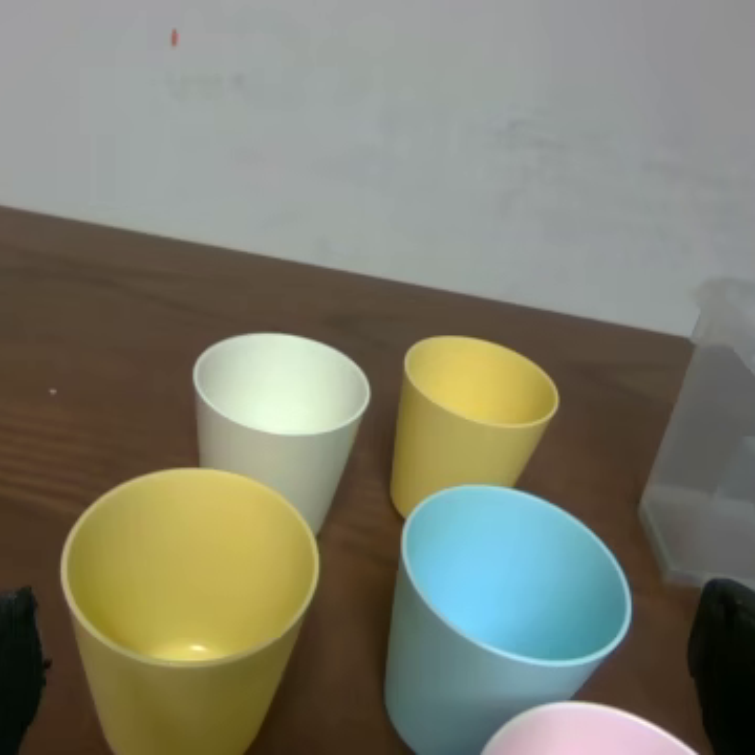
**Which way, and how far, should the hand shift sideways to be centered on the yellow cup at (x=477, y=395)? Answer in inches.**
Roughly 2.6in to the right for the yellow cup at (x=477, y=395).

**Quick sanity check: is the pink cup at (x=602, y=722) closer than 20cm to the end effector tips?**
yes

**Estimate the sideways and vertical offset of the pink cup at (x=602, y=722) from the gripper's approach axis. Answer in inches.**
The sideways and vertical offset from the gripper's axis to the pink cup at (x=602, y=722) is 3.0in to the right and 4.3in down.

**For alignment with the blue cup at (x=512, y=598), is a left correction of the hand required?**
no

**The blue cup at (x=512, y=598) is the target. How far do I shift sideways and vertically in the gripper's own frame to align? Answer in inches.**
To line the gripper up with the blue cup at (x=512, y=598) in its own frame, it should move 2.5in to the right and 5.0in down.

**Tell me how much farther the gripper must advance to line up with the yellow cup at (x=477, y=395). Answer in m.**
Roughly 0.248m ahead of the tips.

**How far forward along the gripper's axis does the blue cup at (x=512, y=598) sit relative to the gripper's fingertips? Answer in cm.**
I'd say 13.4cm.

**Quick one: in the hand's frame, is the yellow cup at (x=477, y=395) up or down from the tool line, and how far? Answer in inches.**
The gripper's vertical error to the yellow cup at (x=477, y=395), expressed in its own frame, is 3.7in down.

